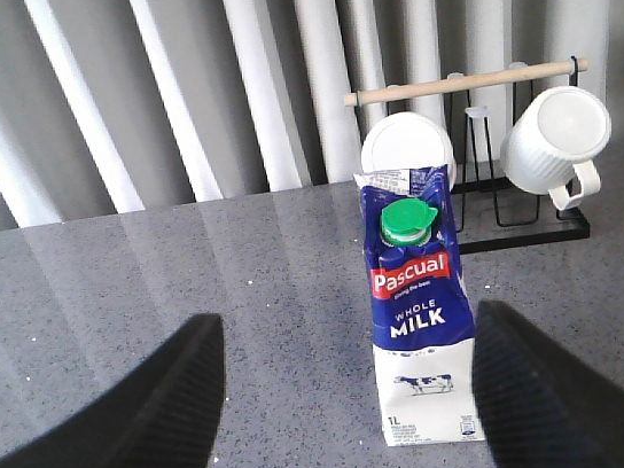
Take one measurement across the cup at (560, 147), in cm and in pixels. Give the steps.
Actual size ≈ 11.5 cm
Opposite edges: (536, 193), (590, 94)
Size in pixels = √((590 - 536)² + (193 - 94)²) = 113 px
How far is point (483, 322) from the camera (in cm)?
11.1
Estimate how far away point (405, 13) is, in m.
0.709
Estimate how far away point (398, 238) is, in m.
0.338
